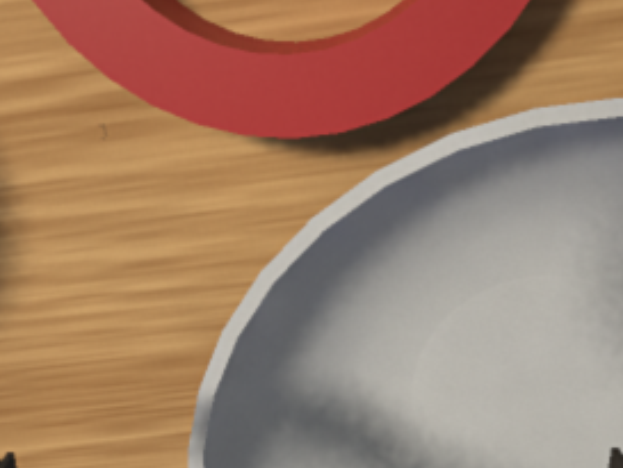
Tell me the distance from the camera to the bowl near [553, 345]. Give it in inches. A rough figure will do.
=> about 8 inches
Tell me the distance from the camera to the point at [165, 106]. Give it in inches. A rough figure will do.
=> about 6 inches
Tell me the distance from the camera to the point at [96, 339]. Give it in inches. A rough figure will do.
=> about 8 inches
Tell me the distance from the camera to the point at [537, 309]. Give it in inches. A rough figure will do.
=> about 7 inches
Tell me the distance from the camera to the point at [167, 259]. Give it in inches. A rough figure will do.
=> about 8 inches
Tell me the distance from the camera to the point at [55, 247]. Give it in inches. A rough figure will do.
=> about 8 inches
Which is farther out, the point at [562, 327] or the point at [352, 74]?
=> the point at [562, 327]
